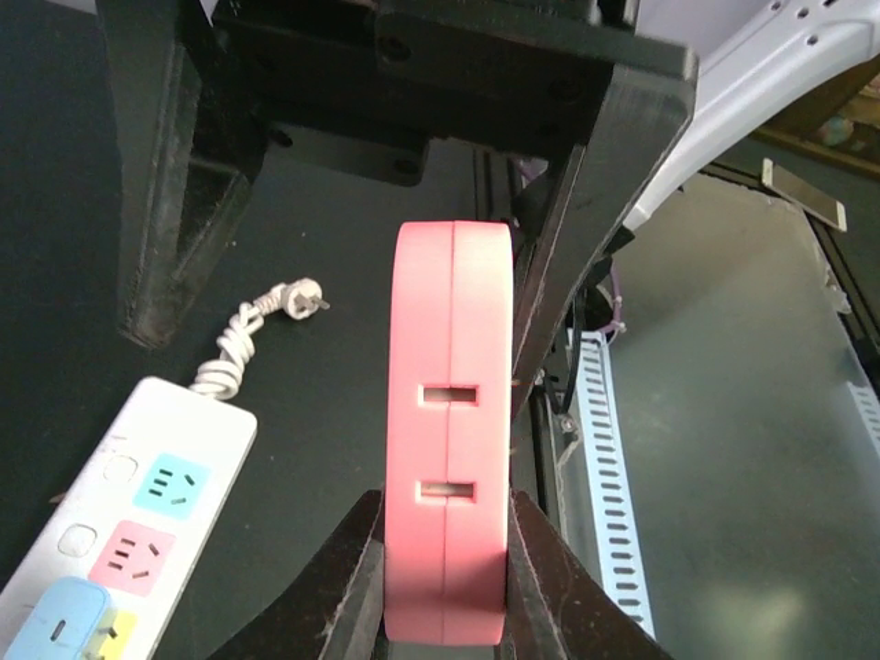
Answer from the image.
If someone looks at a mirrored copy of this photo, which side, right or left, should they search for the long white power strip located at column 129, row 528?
right

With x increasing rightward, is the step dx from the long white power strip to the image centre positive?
yes

